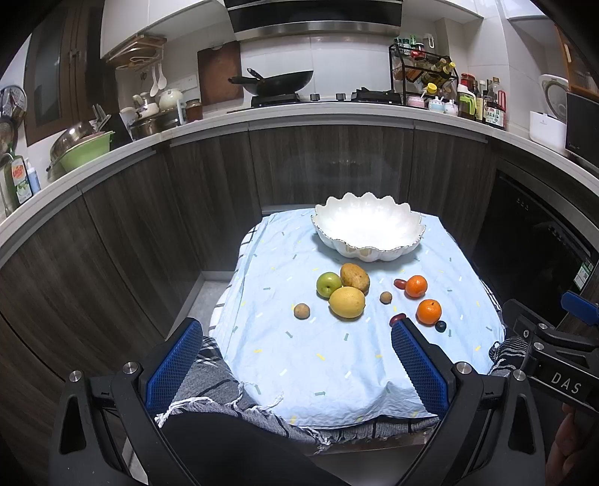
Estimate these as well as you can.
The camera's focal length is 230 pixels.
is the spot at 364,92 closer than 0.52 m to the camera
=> no
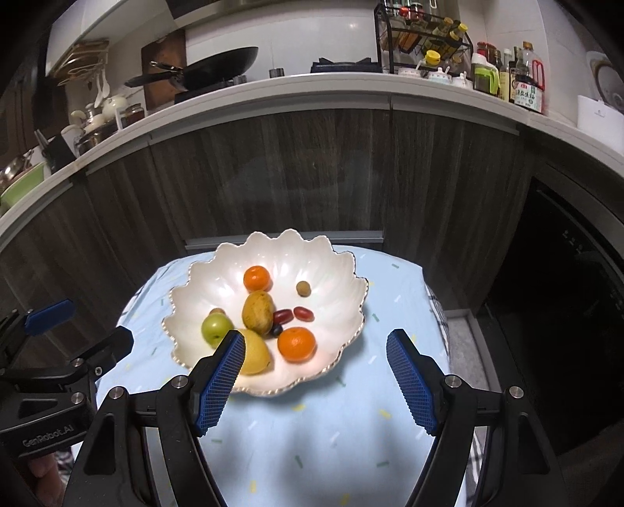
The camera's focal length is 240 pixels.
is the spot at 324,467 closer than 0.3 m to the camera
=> yes
